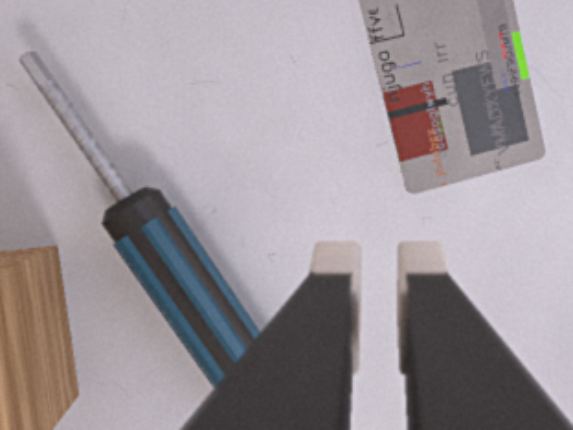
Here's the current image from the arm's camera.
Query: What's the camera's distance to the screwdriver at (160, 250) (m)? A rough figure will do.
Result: 0.20 meters.
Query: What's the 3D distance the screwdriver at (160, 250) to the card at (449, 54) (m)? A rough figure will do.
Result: 0.12 meters.
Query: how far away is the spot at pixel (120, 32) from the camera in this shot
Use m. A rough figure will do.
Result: 0.21 meters.
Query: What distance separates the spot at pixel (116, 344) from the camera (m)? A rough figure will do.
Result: 0.23 meters.
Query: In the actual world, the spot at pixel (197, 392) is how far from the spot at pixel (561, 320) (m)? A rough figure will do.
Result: 0.14 meters.
